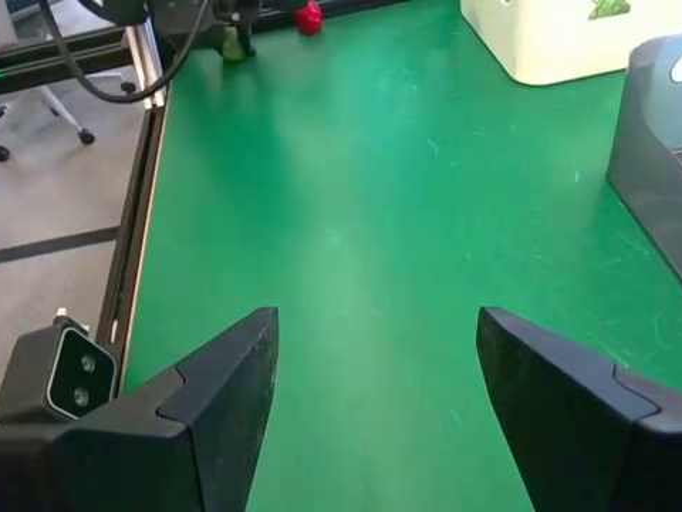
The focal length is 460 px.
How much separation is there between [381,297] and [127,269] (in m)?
0.18

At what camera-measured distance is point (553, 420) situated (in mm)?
76

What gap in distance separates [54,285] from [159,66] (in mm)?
1236

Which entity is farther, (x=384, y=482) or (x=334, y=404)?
(x=334, y=404)

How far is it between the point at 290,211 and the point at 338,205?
0.114 feet

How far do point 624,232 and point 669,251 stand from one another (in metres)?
0.03

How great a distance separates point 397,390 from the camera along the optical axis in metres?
0.23

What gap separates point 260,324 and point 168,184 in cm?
31.3

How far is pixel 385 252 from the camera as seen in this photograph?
0.29 m

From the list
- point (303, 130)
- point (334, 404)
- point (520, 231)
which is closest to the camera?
point (334, 404)

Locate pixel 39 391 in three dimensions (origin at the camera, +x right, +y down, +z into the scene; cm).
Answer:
(-13.2, 5.9, 20.3)

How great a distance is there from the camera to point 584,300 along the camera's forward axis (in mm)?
248

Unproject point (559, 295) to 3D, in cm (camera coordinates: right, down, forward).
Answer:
(12.0, 2.1, 25.3)

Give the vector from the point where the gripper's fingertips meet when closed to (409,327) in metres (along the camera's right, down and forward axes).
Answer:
(0.026, 0.021, 0.146)

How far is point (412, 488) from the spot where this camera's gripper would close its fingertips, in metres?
0.13

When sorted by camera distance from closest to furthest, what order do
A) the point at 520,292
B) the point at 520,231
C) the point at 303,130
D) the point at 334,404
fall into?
the point at 334,404
the point at 520,292
the point at 520,231
the point at 303,130

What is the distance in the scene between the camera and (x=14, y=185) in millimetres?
1838

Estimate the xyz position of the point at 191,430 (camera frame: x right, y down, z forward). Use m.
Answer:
(-0.019, 0.022, 0.059)

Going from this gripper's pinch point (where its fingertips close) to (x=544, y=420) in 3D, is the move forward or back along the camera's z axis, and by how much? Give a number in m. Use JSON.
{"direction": "back", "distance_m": 0.030}

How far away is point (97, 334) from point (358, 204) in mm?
186

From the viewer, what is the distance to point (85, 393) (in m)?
0.23

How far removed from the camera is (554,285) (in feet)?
0.84

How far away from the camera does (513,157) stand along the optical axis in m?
0.33

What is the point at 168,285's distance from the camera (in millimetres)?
303

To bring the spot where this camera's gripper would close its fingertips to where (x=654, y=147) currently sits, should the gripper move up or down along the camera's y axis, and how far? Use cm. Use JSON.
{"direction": "up", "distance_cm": 7.6}

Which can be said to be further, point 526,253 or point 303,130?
point 303,130

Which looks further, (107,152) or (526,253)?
(107,152)
